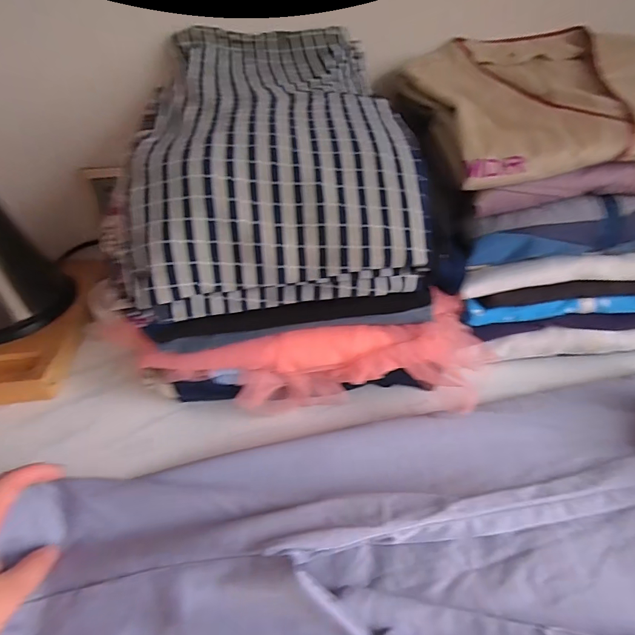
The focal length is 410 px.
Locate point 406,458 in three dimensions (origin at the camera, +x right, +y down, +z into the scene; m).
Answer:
(0.080, 0.127, 0.368)

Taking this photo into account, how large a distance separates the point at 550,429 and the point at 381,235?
264mm

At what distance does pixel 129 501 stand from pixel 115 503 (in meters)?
0.01

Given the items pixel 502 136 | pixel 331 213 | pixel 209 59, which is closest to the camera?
pixel 331 213

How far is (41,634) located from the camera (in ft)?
0.84

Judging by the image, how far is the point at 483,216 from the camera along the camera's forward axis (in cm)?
36.9

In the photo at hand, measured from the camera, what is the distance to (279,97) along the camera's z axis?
1.084 ft

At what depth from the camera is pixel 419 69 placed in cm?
44.0

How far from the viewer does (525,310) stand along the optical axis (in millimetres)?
422

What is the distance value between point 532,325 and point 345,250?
0.28m

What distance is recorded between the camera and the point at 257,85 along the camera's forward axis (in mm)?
365

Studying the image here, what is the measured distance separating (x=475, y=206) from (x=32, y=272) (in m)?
0.51

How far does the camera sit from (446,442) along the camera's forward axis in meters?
0.38

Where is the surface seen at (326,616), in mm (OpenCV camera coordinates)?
(6, 189, 258)

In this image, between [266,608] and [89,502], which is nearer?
[266,608]

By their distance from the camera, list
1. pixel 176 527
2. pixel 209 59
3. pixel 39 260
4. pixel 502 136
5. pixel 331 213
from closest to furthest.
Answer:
1. pixel 331 213
2. pixel 176 527
3. pixel 502 136
4. pixel 209 59
5. pixel 39 260

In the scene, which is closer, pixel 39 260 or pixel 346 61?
pixel 346 61

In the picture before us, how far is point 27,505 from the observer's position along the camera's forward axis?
31.5 centimetres

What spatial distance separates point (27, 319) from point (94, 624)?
35.9 centimetres

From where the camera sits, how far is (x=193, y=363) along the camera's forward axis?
0.36 meters

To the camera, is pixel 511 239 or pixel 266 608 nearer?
pixel 266 608

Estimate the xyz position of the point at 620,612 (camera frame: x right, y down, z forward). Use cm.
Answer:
(20.2, 19.6, 27.2)

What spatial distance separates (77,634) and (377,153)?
14.33 inches
